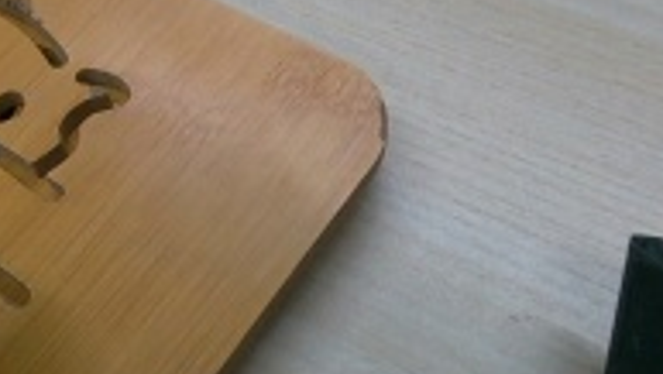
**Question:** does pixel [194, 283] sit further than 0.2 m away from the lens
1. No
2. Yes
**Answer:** 1

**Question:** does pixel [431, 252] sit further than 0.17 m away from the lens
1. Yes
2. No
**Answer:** 2

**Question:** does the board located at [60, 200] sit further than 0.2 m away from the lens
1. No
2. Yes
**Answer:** 1

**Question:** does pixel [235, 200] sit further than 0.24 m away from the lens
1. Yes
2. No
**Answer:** 2

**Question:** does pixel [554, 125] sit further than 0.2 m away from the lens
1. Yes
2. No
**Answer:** 2

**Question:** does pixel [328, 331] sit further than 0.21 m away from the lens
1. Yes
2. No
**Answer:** 2

